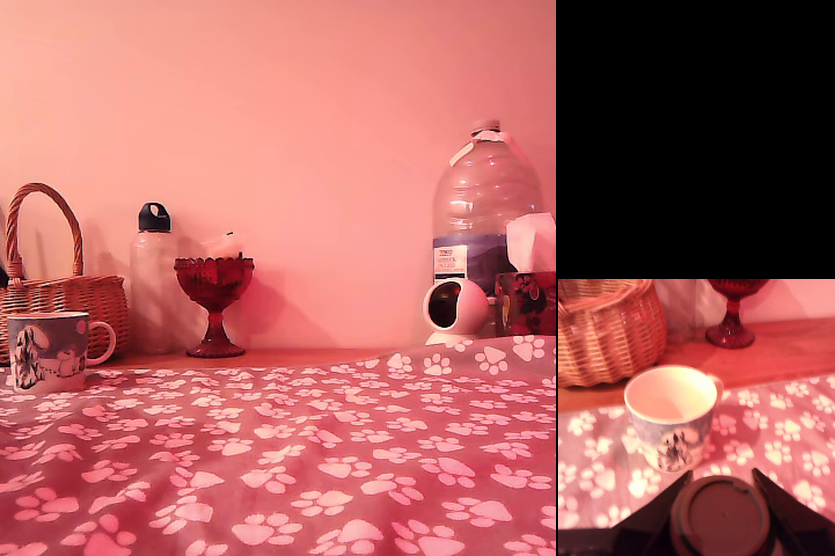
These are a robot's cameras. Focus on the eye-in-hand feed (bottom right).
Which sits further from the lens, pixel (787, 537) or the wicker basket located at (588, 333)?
the wicker basket located at (588, 333)
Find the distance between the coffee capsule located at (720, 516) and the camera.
approx. 8.3 centimetres
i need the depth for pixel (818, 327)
approx. 52.6 centimetres
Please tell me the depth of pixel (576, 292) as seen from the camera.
approx. 42.1 centimetres
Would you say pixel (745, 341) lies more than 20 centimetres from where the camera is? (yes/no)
yes
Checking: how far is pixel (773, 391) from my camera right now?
approx. 36.5 centimetres
